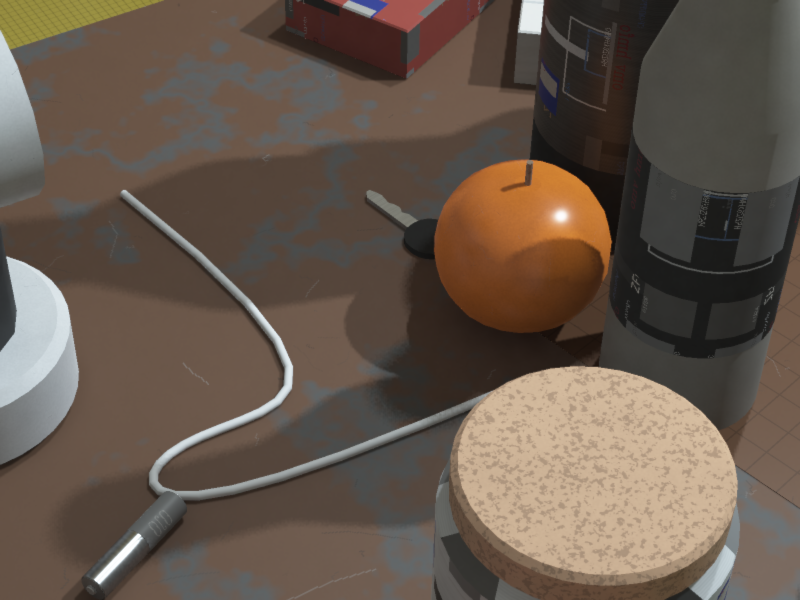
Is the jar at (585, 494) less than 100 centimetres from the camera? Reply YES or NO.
YES
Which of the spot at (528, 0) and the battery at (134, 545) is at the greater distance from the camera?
the spot at (528, 0)
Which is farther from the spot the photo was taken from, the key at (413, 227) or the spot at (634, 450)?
the key at (413, 227)
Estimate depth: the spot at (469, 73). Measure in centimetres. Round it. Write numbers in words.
seventy-seven centimetres
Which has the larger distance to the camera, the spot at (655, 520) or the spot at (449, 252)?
the spot at (449, 252)
